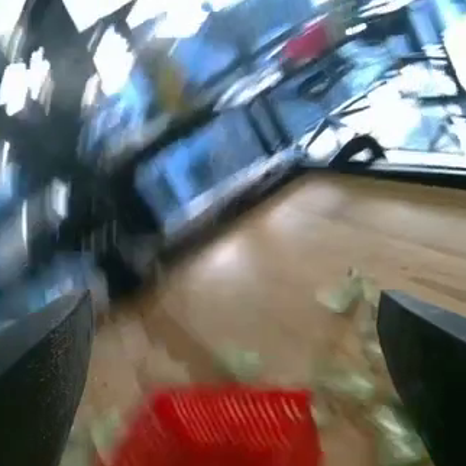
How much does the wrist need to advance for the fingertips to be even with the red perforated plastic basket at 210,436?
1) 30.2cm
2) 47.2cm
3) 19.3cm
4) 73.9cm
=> 3)
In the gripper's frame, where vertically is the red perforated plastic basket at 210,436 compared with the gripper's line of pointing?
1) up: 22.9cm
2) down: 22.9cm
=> 2)
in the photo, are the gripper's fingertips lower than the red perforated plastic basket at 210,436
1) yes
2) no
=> 2)
